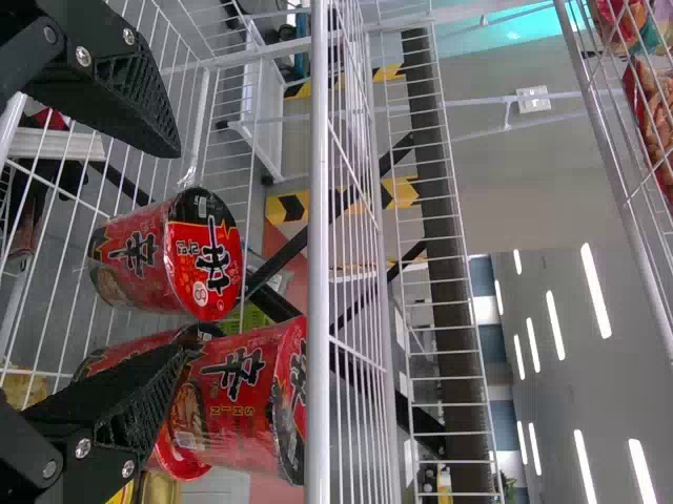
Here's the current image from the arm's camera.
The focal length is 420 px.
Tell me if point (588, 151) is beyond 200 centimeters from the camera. Nope
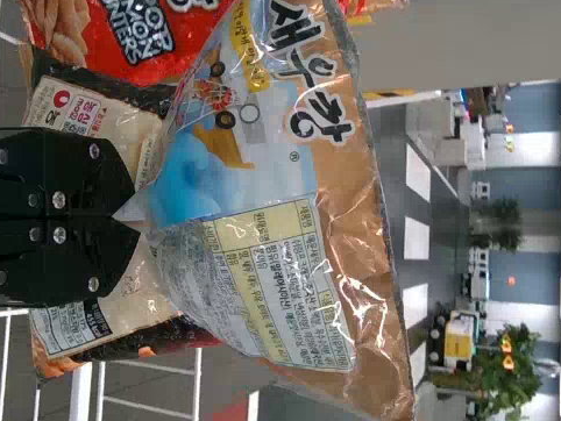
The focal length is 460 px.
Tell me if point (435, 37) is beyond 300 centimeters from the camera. Nope
